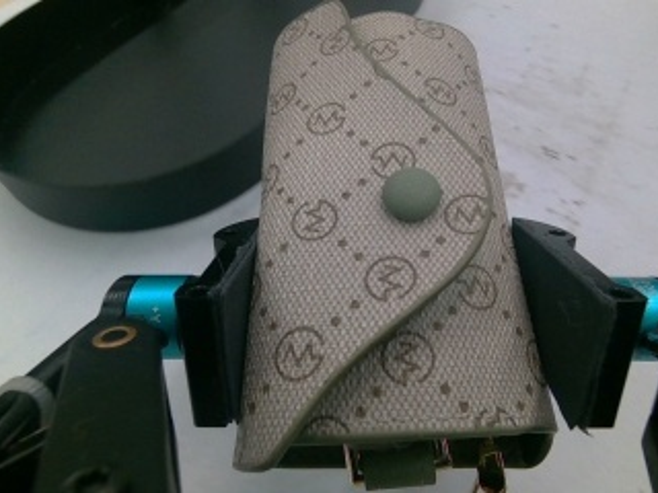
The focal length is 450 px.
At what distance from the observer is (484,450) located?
77mm

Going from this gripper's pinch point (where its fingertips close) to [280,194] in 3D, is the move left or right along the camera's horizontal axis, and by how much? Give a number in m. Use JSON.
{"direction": "left", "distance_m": 0.024}

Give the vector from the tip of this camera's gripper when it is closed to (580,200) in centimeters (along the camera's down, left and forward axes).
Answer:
(-2.8, -9.7, 8.0)

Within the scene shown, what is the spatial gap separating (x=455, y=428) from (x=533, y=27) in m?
0.285

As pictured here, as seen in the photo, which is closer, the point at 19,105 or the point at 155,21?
the point at 19,105

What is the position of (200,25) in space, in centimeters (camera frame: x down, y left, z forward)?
(-13.6, 7.9, 27.7)

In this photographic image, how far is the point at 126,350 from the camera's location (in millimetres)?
65

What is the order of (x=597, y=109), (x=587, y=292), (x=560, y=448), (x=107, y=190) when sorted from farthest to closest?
(x=597, y=109) > (x=107, y=190) > (x=560, y=448) > (x=587, y=292)

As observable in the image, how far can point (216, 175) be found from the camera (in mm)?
185

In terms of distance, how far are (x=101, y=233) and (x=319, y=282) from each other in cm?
15.1

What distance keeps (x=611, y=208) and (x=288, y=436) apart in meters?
0.184

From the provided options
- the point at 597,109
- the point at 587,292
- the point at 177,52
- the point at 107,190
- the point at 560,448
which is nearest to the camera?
the point at 587,292

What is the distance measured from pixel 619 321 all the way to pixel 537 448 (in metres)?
0.029

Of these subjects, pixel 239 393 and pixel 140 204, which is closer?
pixel 239 393

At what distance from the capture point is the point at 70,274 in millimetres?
183

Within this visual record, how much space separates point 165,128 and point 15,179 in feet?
0.235

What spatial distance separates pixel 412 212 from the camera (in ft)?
0.250

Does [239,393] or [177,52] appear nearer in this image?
[239,393]

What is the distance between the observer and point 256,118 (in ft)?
0.746

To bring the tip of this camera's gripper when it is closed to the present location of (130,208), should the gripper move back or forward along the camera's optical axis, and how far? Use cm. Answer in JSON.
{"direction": "forward", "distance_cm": 6.7}

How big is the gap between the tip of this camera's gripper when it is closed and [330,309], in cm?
4.2

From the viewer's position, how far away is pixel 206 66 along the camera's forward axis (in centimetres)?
25.3

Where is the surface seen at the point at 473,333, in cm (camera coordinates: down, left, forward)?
(1.5, -2.5, 7.5)

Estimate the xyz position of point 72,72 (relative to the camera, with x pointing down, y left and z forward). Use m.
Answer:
(-0.095, 0.139, 0.248)

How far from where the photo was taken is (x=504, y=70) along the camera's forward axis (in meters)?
0.248

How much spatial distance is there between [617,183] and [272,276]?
18.8 cm

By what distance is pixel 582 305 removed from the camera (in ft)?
0.232
